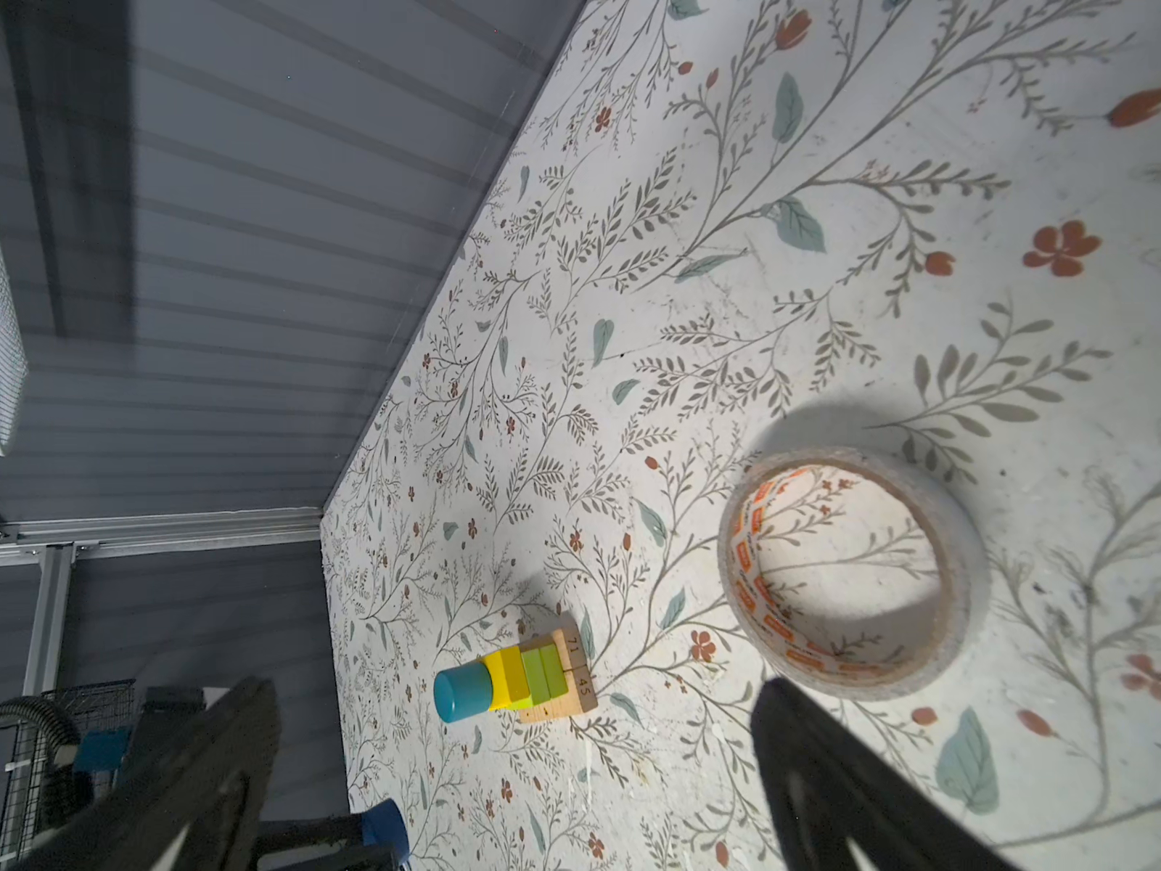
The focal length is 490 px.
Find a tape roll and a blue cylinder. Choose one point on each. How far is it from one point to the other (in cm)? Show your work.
Tape roll: pixel (853, 554), depth ~ 20.6 cm
Blue cylinder: pixel (461, 684), depth ~ 30.7 cm
Gap across the image ~ 20.4 cm
Depth gap = 30.7 - 20.6 = 10.1 cm
Total distance = sqrt(gap across the image**2 + depth gap**2) = sqrt(20.4**2 + 10.1**2) = 22.8 cm
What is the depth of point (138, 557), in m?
0.80
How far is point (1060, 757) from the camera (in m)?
0.16
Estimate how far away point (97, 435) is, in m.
0.62
